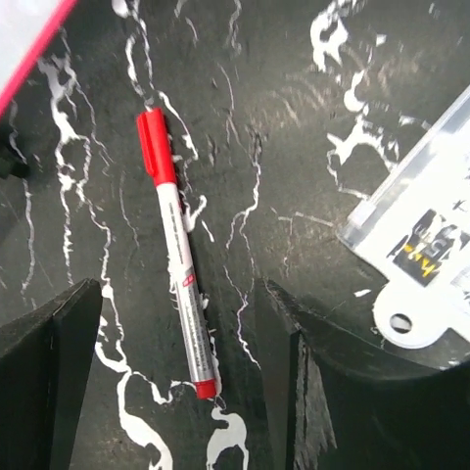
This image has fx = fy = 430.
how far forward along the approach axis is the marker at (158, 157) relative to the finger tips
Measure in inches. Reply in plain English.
3.3 inches ahead.
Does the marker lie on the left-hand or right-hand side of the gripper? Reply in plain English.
Left!
